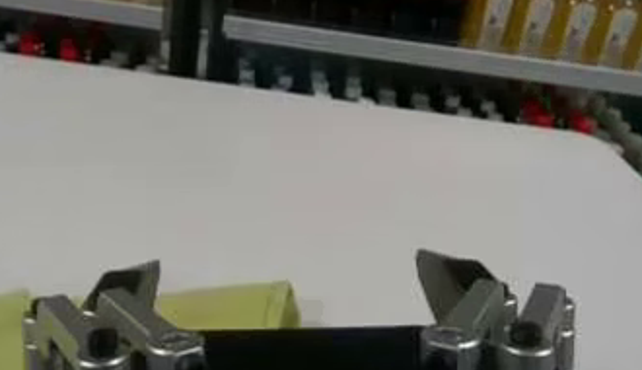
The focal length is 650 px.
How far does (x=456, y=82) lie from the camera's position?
1409 millimetres

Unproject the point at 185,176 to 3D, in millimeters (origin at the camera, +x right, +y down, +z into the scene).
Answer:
(-104, -7, 488)

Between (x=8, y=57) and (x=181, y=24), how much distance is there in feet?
1.482

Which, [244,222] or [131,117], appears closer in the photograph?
[244,222]

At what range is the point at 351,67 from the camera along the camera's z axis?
4.476 ft

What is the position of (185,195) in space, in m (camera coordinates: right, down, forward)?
(-0.099, 0.007, 0.464)

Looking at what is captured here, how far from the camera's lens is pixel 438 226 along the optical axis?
0.493m

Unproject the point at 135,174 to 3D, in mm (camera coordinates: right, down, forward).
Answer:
(-140, -8, 478)

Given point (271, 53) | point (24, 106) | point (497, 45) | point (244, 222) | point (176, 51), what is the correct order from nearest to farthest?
point (244, 222)
point (24, 106)
point (176, 51)
point (497, 45)
point (271, 53)

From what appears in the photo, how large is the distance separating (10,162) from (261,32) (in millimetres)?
713

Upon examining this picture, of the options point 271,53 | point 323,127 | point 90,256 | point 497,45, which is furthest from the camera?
point 271,53

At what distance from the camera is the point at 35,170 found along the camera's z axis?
0.456 m

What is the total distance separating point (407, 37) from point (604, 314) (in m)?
0.796

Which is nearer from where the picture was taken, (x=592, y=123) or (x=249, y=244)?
(x=249, y=244)

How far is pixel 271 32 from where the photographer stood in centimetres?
111.5

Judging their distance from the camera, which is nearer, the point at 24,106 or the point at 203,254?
the point at 203,254

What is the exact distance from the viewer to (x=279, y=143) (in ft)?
1.852

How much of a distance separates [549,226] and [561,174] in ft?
0.355

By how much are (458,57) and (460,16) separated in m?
0.078

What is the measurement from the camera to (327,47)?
114.2 cm

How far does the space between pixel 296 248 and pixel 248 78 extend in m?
0.925

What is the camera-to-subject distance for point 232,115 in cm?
59.6

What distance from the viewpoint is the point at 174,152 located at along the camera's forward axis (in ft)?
1.689
